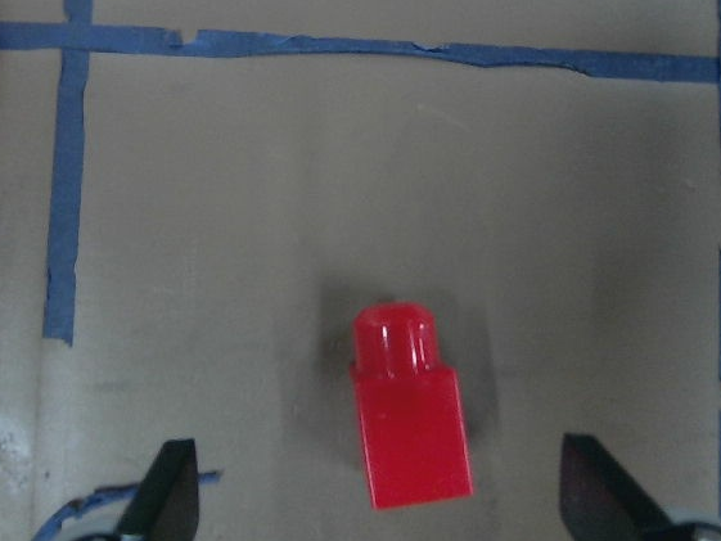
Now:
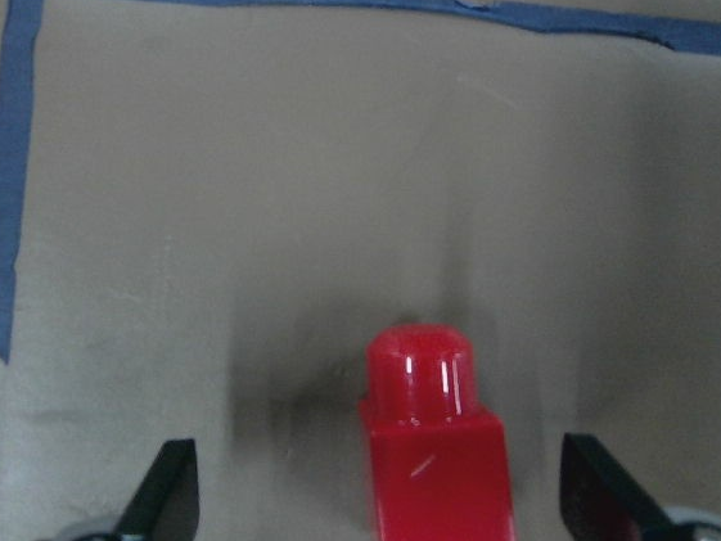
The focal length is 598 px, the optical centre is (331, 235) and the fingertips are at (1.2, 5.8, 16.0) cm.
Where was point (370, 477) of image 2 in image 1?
[358, 422]
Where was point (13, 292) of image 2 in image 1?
[74, 289]
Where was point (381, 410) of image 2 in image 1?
[364, 367]
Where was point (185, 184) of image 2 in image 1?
[206, 199]
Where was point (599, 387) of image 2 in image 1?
[540, 349]
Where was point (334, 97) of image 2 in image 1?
[321, 126]
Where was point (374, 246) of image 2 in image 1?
[357, 242]
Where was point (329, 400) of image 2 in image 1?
[326, 366]
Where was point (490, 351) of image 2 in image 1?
[451, 321]
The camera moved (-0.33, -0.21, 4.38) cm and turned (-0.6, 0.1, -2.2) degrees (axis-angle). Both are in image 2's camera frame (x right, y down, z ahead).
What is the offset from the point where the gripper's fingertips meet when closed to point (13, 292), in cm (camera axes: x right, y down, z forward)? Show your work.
In image 1: (74, 289)
Lens distortion: small
Without the rotation = (74, 289) rotated by (0.6, -0.1, 2.2) degrees = (71, 273)
Disparity in x = 71 - 13 = 58 px
Pixels from centre = 71 - 331 = -260 px
Depth = (focal length * move right - pixels from centre * move ahead) / disparity = (598 * (-0.33) - (-260) * 4.38) / 58 = (-197.34 - (-1138.8)) / 58 = 941.46 / 58 = 16.2 cm
Right of the camera = (x - centre x) * depth / focal length = (13 - 331) * 16.2 / 598 = -8.6 cm
Down from the camera = (y - centre y) * depth / focal length = (292 - 235) * 16.2 / 598 = 1.5 cm
Offset = (right, down, depth) - fingertips = (-8.6, 1.5, 16.2) - (1.2, 5.8, 16.0) = (-9.8, -4.3, 0.2) cm
Between the fingers? no
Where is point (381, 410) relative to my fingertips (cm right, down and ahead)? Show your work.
In image 1: (364, 367)
Lens distortion: small
Without the rotation = (364, 367) rotated by (0.6, -0.1, 2.2) degrees = (358, 362)
Disparity in y = 362 - 410 = -48 px
Pixels from centre = 362 - 235 = 127 px
Depth = (focal length * move down - pixels from centre * move ahead) / disparity = (598 * (-0.21) - 127 * 4.38) / (-48) = (-125.58 - 556.26) / (-48) = -681.84 / (-48) = 14.2 cm
Right of the camera = (x - centre x) * depth / focal length = (381 - 331) * 14.2 / 598 = 1.2 cm
Down from the camera = (y - centre y) * depth / focal length = (410 - 235) * 14.2 / 598 = 4.2 cm
Offset = (right, down, depth) - fingertips = (1.2, 4.2, 14.2) - (1.2, 5.8, 16.0) = (0.0, -1.6, -1.8) cm
Between the fingers? maybe
